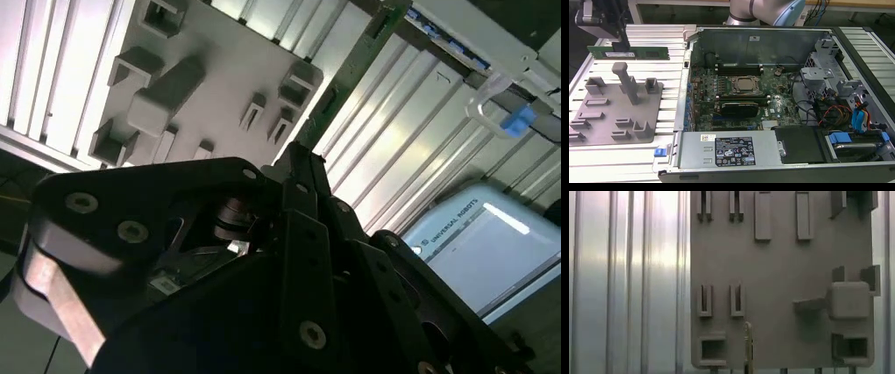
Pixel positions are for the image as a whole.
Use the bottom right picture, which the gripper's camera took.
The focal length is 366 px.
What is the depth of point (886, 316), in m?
0.420
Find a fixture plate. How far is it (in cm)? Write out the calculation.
Pixel: (784, 237)
Opposite edges: (691, 273), (878, 273)
Size in the image = 878 - 691 = 187 px
True size ~ 20.0 cm
Depth = focal length * true size / size in the image = 366 * 20.0 / 187 = 39.1 cm
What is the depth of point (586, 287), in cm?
41.6
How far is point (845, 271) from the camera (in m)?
0.376
